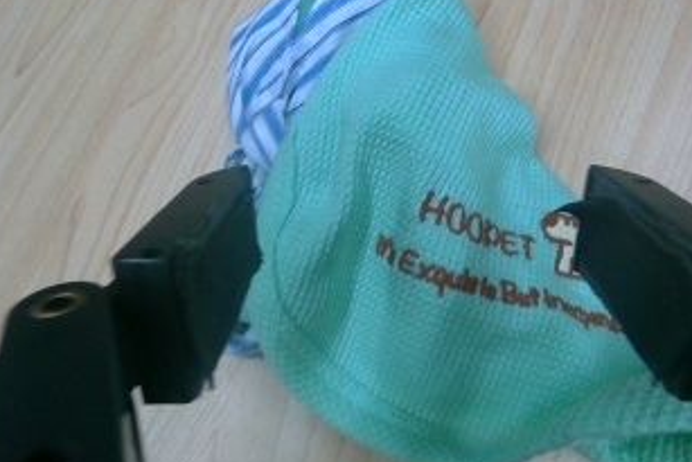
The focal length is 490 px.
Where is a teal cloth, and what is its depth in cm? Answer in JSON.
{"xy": [472, 379], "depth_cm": 14.7}
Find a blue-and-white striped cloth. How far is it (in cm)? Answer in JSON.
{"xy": [289, 39], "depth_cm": 18.1}
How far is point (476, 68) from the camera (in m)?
0.166
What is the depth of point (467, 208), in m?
0.149
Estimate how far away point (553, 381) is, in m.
0.146
